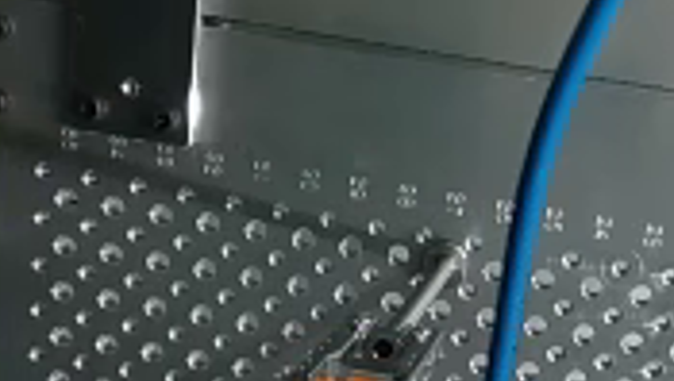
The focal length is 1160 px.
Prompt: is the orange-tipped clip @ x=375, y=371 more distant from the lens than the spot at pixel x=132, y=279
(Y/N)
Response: N

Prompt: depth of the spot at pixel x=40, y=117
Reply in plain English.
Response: It's roughly 50 centimeters from the lens.

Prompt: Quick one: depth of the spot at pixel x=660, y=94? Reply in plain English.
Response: It's roughly 44 centimeters from the lens.

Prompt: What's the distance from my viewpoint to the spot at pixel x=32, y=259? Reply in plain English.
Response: Roughly 51 centimeters from the viewpoint.

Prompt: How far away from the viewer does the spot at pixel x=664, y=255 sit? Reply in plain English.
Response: I'd estimate 44 centimeters.

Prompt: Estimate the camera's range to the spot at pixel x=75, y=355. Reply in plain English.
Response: Maybe 51 centimeters.

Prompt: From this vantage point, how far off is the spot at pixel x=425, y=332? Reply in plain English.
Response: Approximately 36 centimeters.

